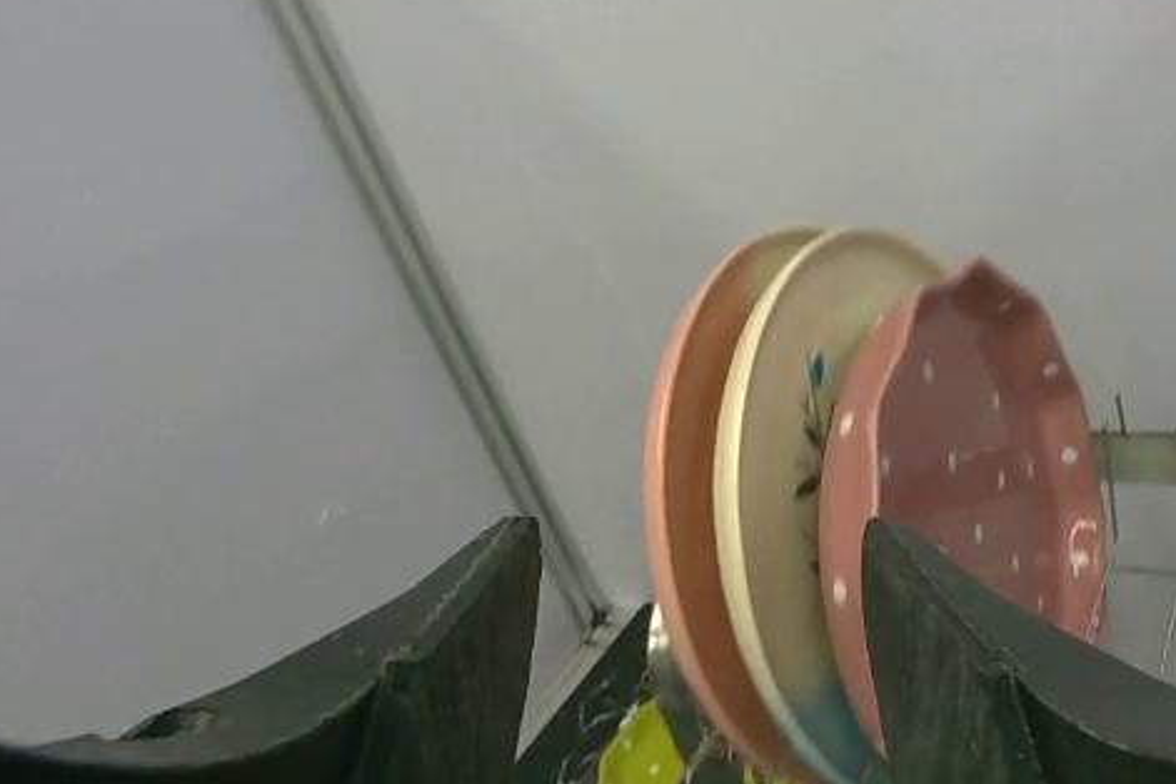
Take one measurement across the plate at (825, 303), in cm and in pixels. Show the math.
Actual span ≈ 17.1 cm
Edge pixels: (793, 744), (841, 230)
Span in pixels = √((841 - 793)² + (744 - 230)²) = 516 px
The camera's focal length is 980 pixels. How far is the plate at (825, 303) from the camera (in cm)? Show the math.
Distance = focal length · actual span / span in pixels = 980 · 17.1 / 516 = 32.5 cm
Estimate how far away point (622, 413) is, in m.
0.89
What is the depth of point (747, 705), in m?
0.30
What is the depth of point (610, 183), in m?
0.73
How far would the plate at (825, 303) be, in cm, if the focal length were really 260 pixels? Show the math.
Distance = focal length · actual span / span in pixels = 260 · 17.1 / 516 = 8.6 cm
